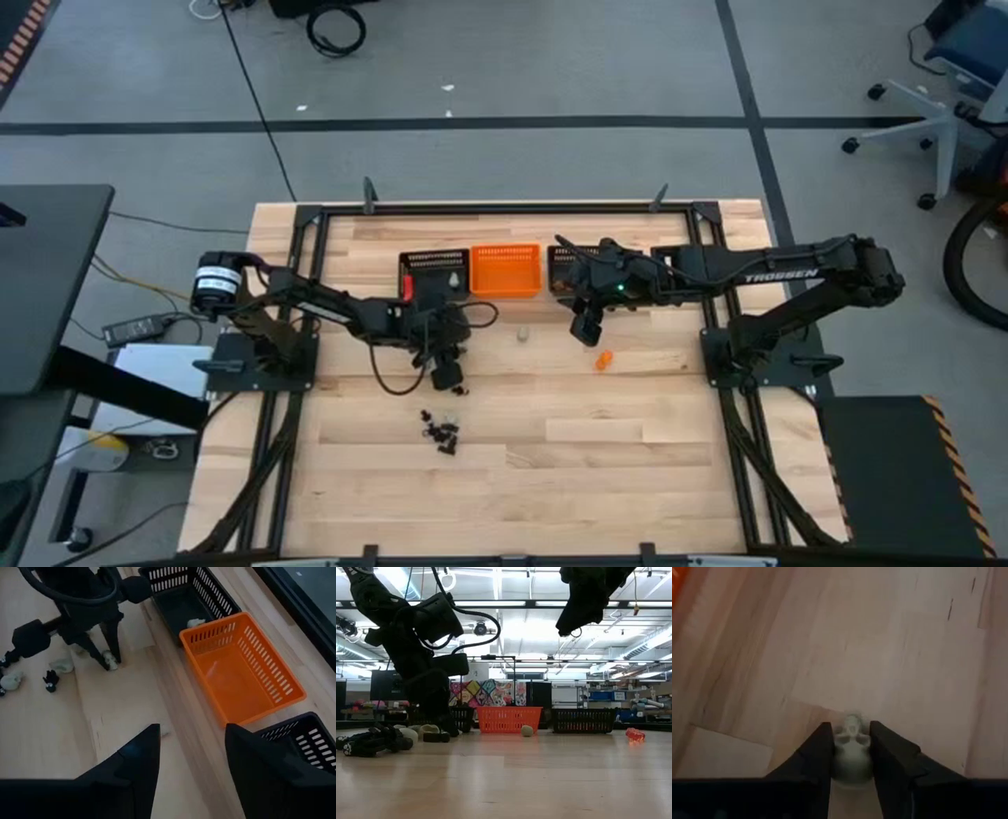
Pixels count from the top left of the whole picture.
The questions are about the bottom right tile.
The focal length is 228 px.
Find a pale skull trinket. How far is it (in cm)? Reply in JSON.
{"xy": [852, 752], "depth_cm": 9.0}
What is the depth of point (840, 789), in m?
0.10
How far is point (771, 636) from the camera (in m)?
0.12
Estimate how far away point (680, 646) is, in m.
0.12
